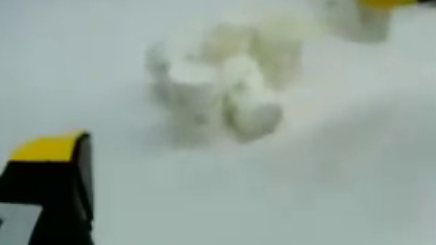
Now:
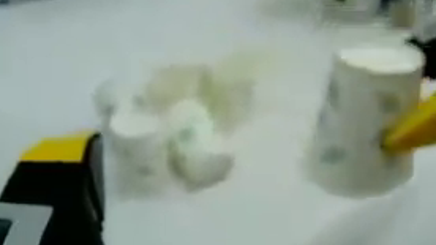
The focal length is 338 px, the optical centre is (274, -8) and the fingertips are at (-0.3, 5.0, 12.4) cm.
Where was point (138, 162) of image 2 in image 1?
[194, 110]
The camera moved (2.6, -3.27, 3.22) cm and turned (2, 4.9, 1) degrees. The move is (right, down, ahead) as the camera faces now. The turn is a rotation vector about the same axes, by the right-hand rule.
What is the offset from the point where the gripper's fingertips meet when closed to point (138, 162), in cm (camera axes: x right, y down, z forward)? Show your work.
Same point in image 1: (194, 110)
Lens distortion: too large to triangulate
Depth: about 28.9 cm
Right of the camera: about -13.7 cm
Down from the camera: about 17.1 cm
Offset = (right, down, depth) - fingertips = (-13.7, 17.1, 28.9) - (-0.3, 5.0, 12.4) = (-13.4, 12.1, 16.5) cm
Is that point where the fingertips would close? no
